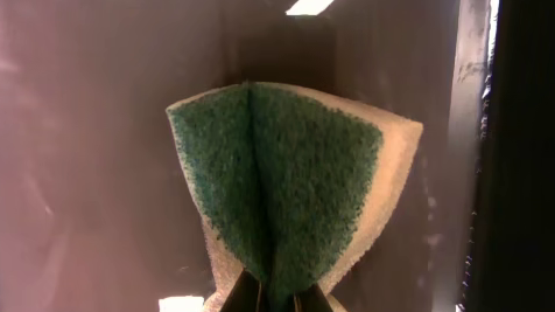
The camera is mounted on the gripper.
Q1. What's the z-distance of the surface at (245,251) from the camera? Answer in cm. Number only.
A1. 8.4

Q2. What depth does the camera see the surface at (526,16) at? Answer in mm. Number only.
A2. 101

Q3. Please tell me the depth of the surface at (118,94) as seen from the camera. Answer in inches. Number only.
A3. 4.7

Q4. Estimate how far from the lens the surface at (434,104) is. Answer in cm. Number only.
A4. 11.9

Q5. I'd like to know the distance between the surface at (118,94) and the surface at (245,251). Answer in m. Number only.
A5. 0.070

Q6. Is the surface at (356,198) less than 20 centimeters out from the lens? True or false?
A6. true

